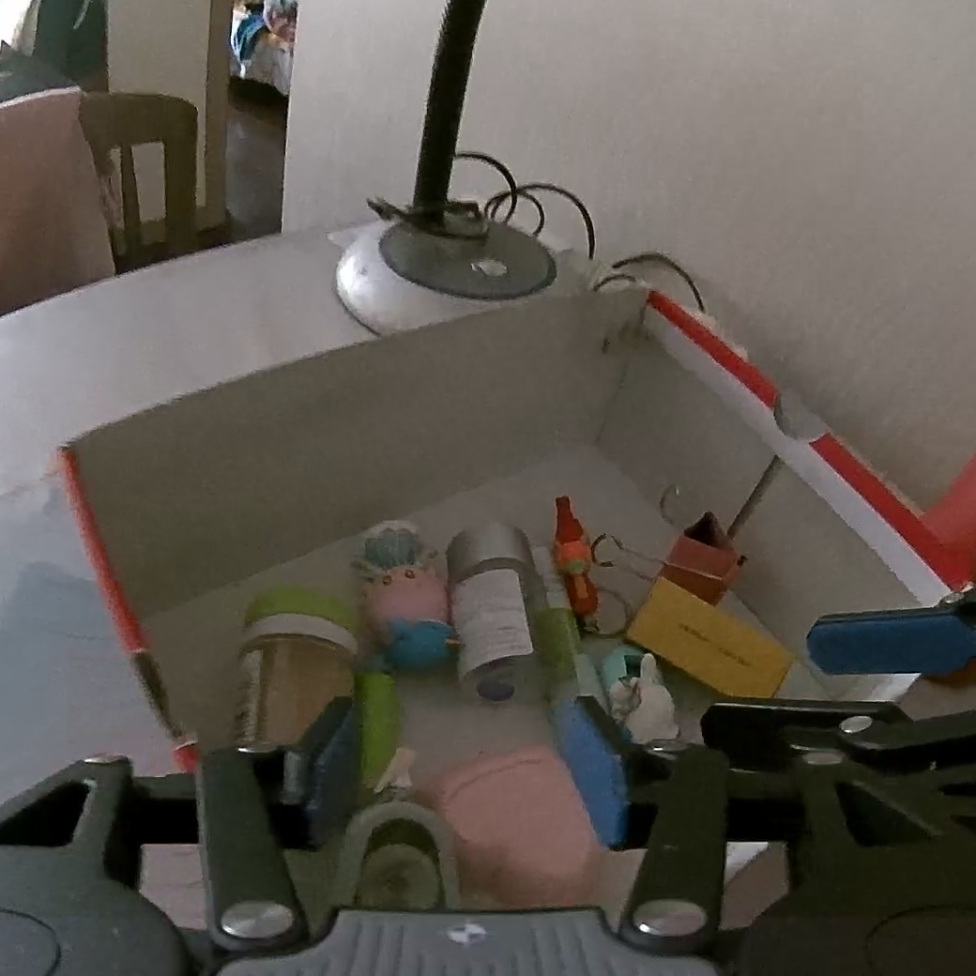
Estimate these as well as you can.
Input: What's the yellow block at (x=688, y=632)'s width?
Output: 29 mm
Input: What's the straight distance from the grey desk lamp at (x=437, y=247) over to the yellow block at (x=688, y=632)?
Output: 318 mm
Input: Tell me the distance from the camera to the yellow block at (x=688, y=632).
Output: 279 mm
